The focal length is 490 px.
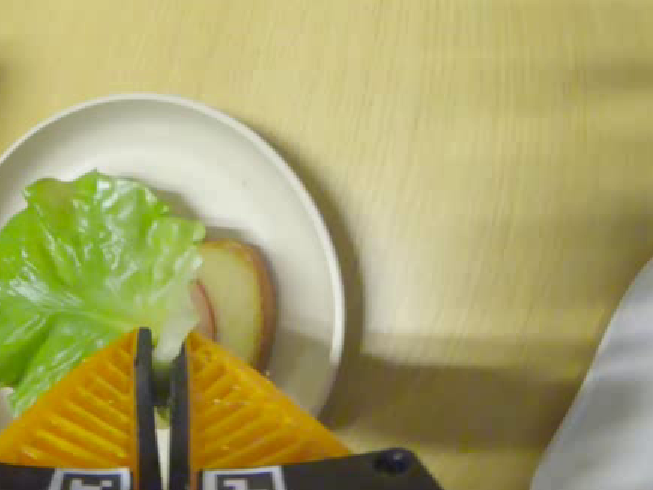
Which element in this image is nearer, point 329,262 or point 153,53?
point 329,262

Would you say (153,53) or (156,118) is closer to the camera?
(156,118)

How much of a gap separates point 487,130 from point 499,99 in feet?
0.056

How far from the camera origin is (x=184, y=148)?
8.02 inches

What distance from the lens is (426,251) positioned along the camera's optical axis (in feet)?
0.640

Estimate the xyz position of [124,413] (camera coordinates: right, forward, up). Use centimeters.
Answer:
(-4.3, 10.2, -4.7)

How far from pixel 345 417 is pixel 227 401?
0.093m

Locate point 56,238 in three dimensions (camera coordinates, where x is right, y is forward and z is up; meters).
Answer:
(-0.111, 0.183, 0.000)

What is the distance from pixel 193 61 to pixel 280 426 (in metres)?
0.204

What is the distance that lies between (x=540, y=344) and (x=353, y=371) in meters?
0.077

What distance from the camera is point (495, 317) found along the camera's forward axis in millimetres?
187

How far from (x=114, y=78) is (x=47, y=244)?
4.72 inches

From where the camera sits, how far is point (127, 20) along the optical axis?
239 millimetres

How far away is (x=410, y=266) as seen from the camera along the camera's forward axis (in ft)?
0.643

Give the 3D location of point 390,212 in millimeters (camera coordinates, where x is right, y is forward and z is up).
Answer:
(26, 200, 14)

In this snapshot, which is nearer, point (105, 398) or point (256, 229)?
point (105, 398)

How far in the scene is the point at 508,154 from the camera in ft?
0.628

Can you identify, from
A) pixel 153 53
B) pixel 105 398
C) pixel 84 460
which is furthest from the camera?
pixel 153 53

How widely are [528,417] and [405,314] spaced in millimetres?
77

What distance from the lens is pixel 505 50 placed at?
0.639ft

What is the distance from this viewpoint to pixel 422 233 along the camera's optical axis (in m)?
0.196

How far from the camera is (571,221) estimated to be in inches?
7.25

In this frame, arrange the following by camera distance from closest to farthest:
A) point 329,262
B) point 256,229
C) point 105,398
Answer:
point 105,398, point 329,262, point 256,229
